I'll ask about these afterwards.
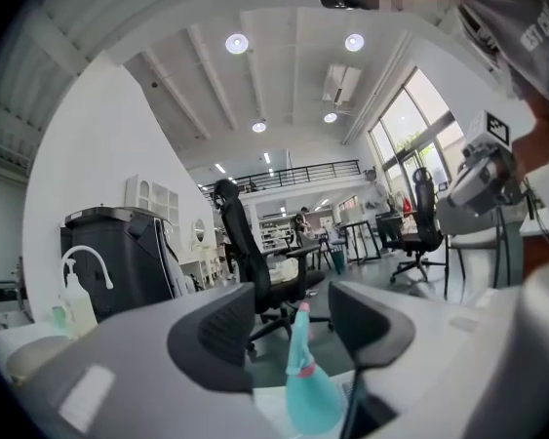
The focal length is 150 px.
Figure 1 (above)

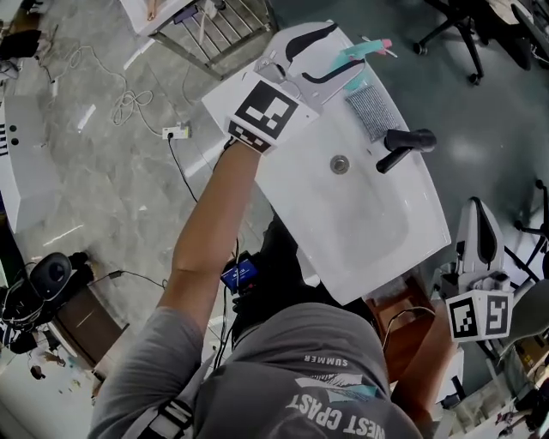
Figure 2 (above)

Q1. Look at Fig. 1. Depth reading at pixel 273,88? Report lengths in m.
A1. about 4.59 m

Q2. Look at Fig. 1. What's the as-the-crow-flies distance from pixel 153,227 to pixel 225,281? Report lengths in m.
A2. about 2.76 m

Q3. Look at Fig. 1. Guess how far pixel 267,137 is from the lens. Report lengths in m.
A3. about 6.76 m

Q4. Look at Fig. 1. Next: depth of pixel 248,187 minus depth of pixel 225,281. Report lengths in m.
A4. about 3.75 m

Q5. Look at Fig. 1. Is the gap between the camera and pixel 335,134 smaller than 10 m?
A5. yep

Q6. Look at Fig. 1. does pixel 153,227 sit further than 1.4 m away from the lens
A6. nope

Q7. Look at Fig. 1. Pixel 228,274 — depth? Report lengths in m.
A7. about 3.80 m

